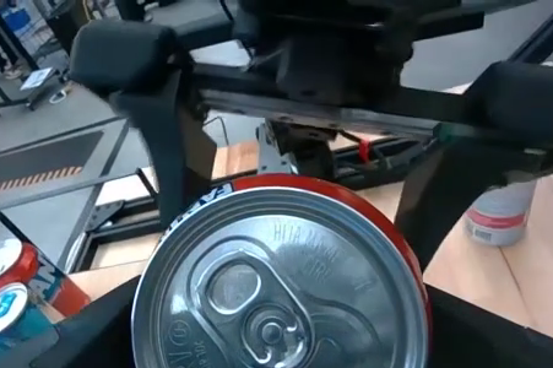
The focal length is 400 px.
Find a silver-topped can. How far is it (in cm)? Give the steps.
Pixel: (281, 319)
Endpoints: (134, 307), (427, 307)
Apparent size = 427 - 134 = 293 px
Actual size ~ 5.8 cm
Depth = focal length * actual size / apparent size = 400 * 5.8 / 293 = 7.9 cm
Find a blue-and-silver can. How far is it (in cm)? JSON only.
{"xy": [11, 319], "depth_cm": 32.1}
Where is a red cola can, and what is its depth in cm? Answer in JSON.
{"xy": [14, 263], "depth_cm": 39.9}
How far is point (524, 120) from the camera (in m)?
0.117
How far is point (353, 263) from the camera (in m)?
0.077
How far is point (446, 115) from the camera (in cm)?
14.1
